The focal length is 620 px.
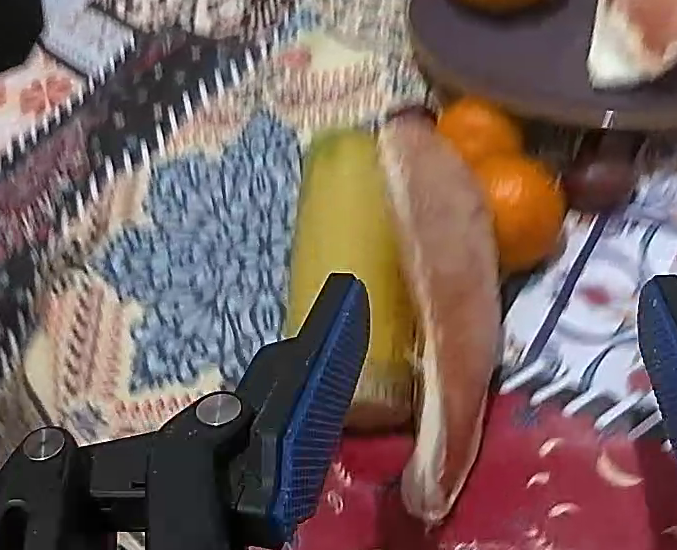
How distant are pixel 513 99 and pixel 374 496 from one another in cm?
14.0

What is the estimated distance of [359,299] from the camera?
117 mm

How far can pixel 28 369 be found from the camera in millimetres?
224

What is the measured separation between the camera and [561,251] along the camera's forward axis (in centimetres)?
19.5

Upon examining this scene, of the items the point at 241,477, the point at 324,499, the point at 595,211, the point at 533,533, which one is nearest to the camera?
the point at 241,477

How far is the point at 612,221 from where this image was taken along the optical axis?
0.194 metres

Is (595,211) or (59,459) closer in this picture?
(59,459)

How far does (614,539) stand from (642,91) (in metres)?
0.162

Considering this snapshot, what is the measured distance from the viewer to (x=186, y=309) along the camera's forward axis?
223mm

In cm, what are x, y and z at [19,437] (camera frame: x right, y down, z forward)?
(-13.2, 7.1, 22.3)

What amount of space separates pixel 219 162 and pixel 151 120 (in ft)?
0.160

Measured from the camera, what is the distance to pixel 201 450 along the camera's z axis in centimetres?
8.0

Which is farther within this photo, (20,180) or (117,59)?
(117,59)

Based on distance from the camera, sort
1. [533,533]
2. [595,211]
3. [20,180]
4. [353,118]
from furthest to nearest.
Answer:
[20,180]
[353,118]
[595,211]
[533,533]

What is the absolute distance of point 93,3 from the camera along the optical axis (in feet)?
1.373

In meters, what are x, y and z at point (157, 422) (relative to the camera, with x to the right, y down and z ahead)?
(-0.062, 0.050, 0.198)

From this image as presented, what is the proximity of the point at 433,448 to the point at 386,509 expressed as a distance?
0.032 meters

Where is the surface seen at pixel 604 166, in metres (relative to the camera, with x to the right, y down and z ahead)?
(0.090, -0.036, 0.195)

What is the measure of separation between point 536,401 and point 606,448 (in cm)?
2.5

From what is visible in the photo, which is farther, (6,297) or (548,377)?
(6,297)

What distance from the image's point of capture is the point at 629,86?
211 mm

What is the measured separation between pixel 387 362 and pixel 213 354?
7.1 cm

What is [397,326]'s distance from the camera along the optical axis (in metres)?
0.173
